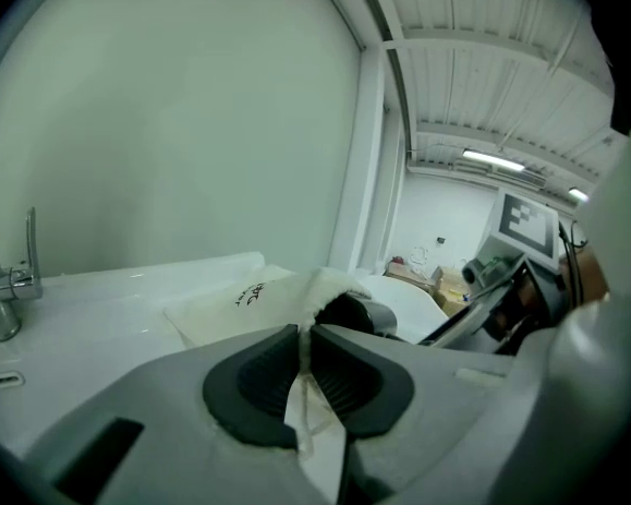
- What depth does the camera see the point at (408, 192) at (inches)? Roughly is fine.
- 135 inches
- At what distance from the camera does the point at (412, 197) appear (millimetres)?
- 3396 millimetres
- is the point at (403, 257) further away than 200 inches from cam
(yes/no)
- no
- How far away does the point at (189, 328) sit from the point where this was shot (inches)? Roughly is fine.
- 7 inches
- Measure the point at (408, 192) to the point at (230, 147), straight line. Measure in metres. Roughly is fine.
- 4.01 metres
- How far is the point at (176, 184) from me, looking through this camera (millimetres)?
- 292 millimetres
